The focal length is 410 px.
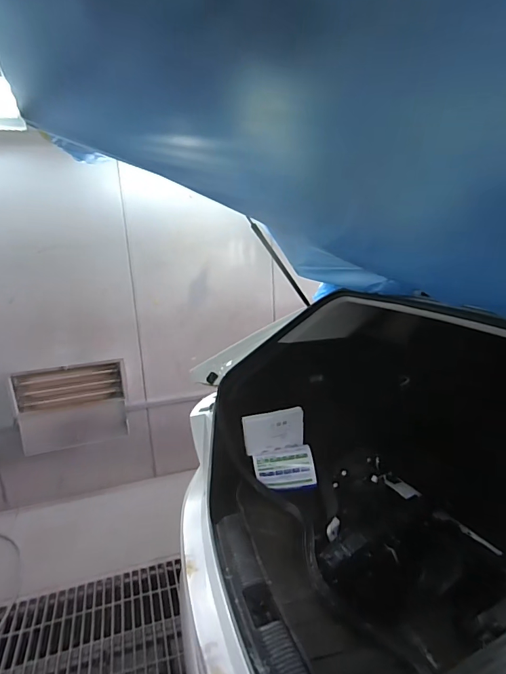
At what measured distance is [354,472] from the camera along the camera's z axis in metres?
1.504

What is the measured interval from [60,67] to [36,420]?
227.4 cm

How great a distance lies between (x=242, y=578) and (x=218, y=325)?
1907mm

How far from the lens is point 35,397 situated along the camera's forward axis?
7.966 feet

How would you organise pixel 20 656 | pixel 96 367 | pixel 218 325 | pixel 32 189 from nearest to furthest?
pixel 20 656, pixel 32 189, pixel 96 367, pixel 218 325

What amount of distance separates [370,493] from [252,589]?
0.573 meters

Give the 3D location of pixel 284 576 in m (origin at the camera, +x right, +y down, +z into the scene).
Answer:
(0.086, 0.653, 1.125)

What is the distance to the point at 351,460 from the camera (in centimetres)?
152.2

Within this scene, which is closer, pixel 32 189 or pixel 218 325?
pixel 32 189

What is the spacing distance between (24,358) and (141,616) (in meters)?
1.507

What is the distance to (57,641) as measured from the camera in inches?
65.30

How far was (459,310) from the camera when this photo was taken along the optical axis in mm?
978

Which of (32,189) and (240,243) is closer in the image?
(32,189)

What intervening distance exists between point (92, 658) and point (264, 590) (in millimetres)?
1055

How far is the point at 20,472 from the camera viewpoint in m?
2.389

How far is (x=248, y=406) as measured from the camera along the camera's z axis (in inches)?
58.62

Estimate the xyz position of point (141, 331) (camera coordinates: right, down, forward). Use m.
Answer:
(-0.715, -0.033, 2.647)

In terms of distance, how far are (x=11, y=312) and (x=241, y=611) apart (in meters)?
2.082

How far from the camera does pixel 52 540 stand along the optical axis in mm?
2318

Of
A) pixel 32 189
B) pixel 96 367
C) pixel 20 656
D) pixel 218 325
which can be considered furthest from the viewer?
pixel 218 325

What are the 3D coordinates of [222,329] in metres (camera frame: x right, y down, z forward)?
(-0.214, -0.050, 2.869)

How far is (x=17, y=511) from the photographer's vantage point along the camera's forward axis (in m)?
2.307
